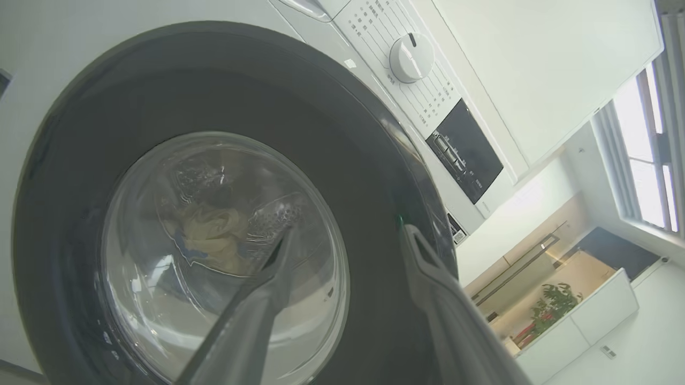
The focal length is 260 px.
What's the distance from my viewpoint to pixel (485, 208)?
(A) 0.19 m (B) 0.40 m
B
